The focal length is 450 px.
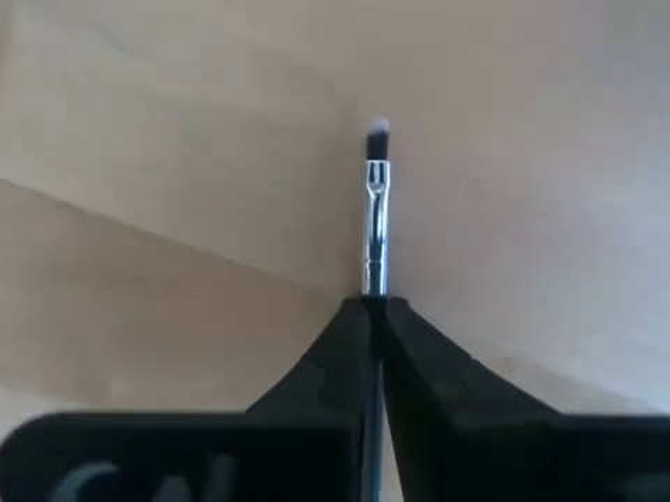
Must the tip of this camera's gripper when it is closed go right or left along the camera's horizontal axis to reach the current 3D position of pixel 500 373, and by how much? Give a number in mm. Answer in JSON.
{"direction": "right", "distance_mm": 33}

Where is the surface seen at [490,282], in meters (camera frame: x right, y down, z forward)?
(0.038, 0.008, 0.112)

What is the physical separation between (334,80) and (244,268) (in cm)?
4.7

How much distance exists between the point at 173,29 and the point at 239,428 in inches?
3.52

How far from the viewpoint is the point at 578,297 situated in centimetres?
11.5

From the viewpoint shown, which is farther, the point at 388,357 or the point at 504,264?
the point at 504,264

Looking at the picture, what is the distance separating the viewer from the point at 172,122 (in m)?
0.097

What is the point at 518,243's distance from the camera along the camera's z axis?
111mm

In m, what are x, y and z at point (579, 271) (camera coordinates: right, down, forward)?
(0.062, 0.005, 0.114)

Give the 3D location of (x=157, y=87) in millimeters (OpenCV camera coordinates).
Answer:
(-38, -35, 95)

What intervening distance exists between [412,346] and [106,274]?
0.226 ft

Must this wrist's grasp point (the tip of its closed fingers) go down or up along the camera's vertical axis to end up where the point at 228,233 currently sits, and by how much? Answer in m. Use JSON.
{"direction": "up", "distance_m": 0.022}

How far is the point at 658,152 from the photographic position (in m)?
0.111

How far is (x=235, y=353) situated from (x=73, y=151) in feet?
0.187

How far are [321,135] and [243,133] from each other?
17mm

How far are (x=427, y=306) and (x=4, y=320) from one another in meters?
0.097

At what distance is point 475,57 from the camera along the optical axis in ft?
0.336

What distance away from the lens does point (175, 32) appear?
94 mm

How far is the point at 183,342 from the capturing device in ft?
0.344

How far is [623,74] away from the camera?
0.107 meters

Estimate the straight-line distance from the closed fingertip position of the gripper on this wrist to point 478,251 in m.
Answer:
0.031

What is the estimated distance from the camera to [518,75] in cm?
10.4

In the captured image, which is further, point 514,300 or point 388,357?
point 514,300

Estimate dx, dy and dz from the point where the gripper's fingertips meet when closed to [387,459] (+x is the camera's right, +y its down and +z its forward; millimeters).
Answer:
(3, 36, 7)
